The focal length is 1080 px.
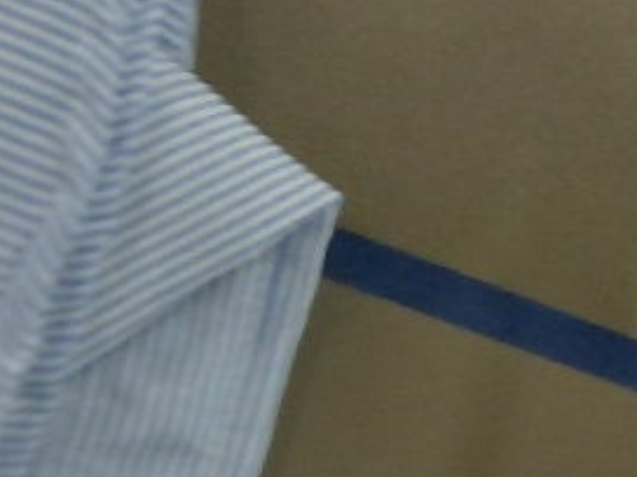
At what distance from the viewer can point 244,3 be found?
198 millimetres

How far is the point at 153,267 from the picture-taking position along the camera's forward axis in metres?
0.188

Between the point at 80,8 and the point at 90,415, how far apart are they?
0.069 m

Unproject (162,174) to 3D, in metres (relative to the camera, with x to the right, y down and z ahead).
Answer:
(-0.026, -0.011, 0.186)

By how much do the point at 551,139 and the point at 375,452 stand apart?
0.069m

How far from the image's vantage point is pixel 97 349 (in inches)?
7.52

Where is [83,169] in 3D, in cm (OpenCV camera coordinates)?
(-3.8, -1.2, 18.4)

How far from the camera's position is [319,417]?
0.207 m

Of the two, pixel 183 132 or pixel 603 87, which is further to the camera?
pixel 603 87

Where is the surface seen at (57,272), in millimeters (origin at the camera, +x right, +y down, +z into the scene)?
(-42, 5, 187)

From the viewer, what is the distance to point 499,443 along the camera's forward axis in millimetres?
213

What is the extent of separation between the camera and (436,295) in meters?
0.209

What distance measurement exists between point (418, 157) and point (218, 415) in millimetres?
59

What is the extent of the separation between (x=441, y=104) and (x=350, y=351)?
5.0 cm

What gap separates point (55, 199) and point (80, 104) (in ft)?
0.053

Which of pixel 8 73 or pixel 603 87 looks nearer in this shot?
pixel 8 73

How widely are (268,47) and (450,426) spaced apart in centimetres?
8.0

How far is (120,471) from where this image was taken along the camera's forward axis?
20.0cm

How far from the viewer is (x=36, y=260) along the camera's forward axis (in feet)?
0.608

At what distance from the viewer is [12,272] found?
0.188 meters
